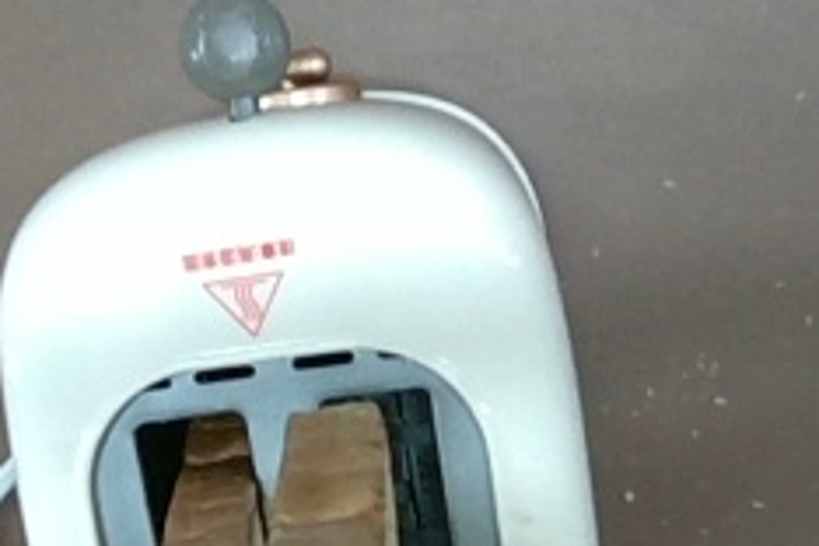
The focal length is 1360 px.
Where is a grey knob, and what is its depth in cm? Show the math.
Location: (236, 47)
Edge pixels: (194, 5), (275, 86)
Size in pixels = √((275 − 194)² + (86 − 5)²) = 115 px
Physical size ≈ 2.4 cm
Distance from the camera = focal length × physical size ÷ size in pixels = 1360 × 2.4 ÷ 115 = 28.4 cm
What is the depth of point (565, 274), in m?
0.446
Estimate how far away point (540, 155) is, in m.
0.436
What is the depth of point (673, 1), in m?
0.423
